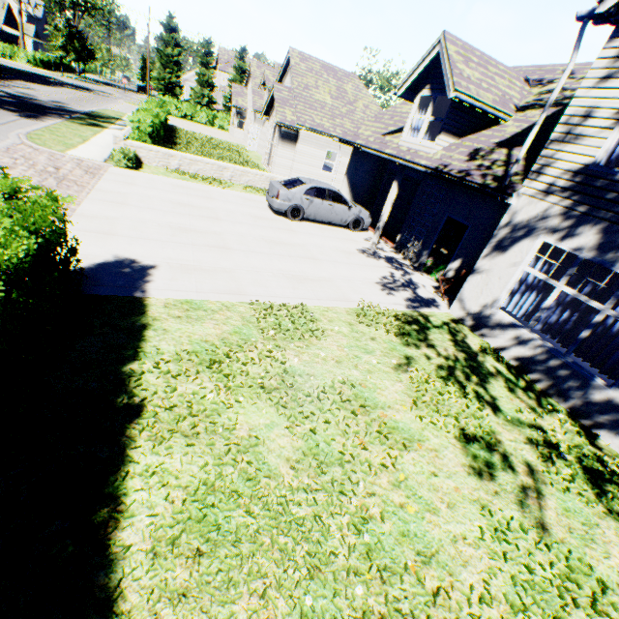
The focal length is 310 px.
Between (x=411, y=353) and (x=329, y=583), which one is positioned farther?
(x=411, y=353)

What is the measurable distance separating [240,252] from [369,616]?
784 centimetres

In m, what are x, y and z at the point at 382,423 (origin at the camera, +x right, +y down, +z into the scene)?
(1.13, 1.76, 4.79)

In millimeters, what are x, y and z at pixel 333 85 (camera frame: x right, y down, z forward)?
(1744, -16481, 22781)

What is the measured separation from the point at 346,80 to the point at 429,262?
19763 mm

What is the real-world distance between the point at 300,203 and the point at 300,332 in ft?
26.4

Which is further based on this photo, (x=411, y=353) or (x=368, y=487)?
(x=411, y=353)

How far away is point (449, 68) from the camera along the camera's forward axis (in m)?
9.16

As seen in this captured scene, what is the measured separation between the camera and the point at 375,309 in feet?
26.7

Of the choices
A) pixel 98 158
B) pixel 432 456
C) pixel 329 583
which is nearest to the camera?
pixel 329 583

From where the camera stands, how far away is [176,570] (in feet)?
8.83

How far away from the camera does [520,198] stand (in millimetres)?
7527

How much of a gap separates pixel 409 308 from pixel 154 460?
7186mm

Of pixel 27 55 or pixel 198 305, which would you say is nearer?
pixel 198 305

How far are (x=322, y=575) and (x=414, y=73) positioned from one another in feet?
44.4

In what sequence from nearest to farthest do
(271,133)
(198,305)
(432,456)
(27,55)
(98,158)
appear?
(432,456), (198,305), (98,158), (271,133), (27,55)

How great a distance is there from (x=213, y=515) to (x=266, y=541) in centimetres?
59

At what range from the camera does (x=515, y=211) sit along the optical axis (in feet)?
25.1

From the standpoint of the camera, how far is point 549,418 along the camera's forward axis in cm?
609

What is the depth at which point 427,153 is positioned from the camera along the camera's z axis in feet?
34.7

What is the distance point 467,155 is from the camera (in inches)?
373

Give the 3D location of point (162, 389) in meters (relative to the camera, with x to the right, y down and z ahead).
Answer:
(-2.00, 1.09, 4.23)

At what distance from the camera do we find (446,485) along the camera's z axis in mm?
4156
